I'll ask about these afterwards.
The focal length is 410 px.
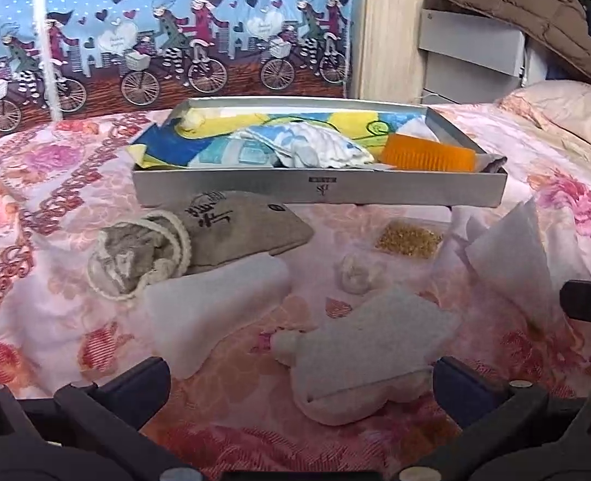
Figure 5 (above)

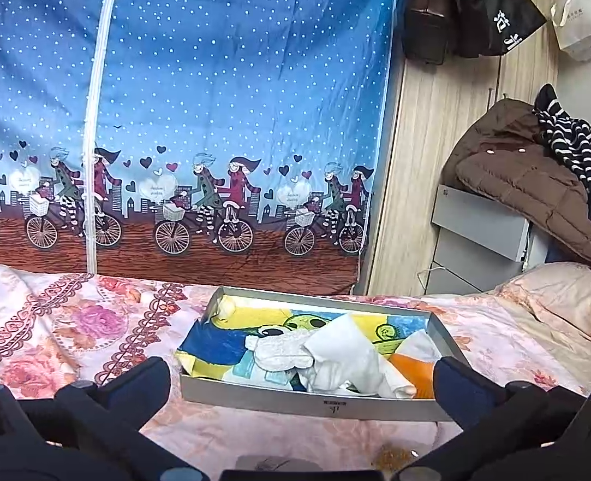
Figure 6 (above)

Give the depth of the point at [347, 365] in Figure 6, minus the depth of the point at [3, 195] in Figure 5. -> 98 mm.
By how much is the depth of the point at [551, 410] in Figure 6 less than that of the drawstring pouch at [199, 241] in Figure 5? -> 188 mm.
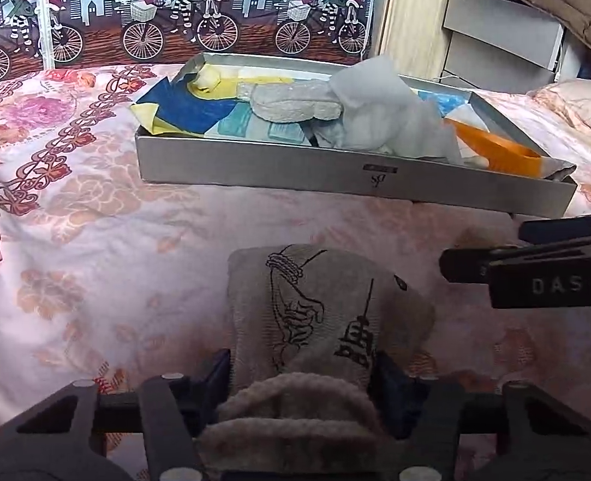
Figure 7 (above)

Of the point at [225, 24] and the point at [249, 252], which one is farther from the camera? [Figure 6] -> The point at [249, 252].
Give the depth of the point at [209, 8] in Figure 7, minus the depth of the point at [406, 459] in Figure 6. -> 492 mm.
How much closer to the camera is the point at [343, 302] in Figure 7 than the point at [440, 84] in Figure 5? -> 1006 mm.
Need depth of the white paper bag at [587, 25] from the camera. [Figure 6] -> Approx. 1029 mm.
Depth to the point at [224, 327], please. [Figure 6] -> Approx. 608 mm.
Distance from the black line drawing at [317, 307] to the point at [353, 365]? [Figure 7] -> Approx. 32 mm.
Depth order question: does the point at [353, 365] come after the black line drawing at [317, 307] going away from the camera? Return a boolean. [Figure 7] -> False
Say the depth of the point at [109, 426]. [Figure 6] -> Approx. 73 mm.
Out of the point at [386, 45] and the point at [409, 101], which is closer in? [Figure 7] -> The point at [409, 101].
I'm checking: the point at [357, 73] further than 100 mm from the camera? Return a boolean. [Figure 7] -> True
